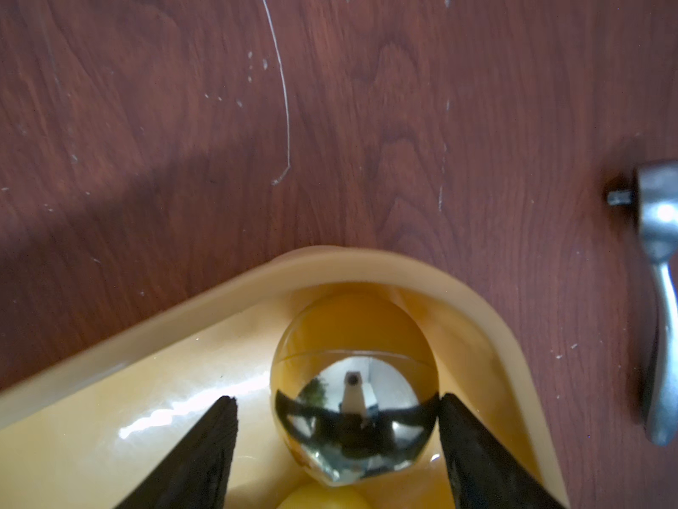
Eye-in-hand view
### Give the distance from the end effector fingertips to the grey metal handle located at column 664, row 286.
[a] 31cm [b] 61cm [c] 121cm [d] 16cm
d

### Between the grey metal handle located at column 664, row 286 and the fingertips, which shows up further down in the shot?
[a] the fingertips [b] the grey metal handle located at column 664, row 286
a

